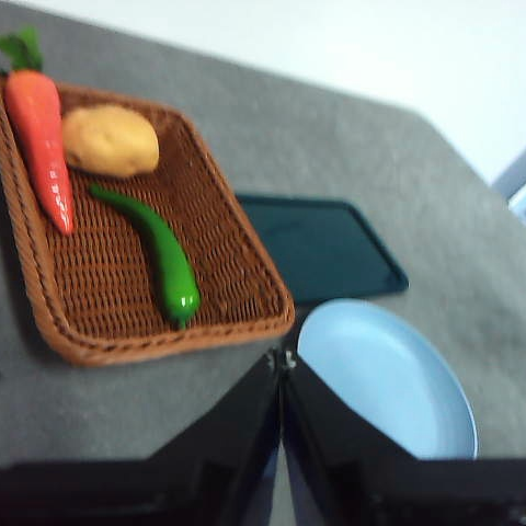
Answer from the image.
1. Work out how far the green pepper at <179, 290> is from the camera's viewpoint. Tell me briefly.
Roughly 15.2 inches.
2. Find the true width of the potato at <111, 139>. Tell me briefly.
roughly 3.2 inches
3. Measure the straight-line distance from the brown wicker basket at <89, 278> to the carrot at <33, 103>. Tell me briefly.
5.9 inches or so.
